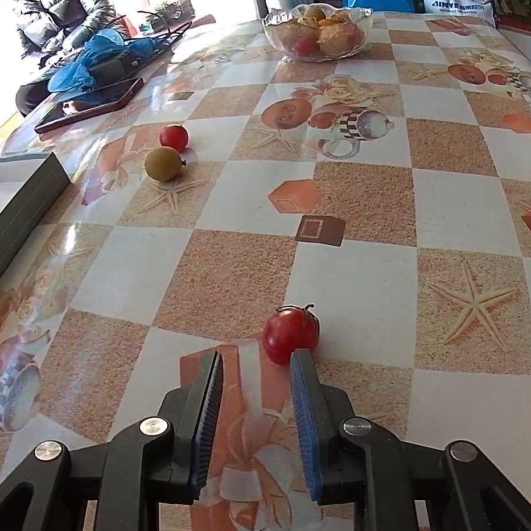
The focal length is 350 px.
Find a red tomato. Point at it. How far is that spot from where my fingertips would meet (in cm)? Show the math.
Where the fingertips would meet: at (259, 366), depth ~ 12.9 cm
Red tomato: at (290, 334), depth ~ 13.5 cm
Forward = object depth - fingertip depth = 13.5 - 12.9 = 0.6 cm
Right of the fingertips ~ 1.2 cm
Down from the fingertips ~ -1.1 cm
Total distance = sqrt(forward**2 + right**2 + down**2) = sqrt(0.6**2 + 1.2**2 + (-1.1)**2) = 1.7 cm
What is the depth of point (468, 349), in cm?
13.1
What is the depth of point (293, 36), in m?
0.305
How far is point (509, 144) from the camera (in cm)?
19.8
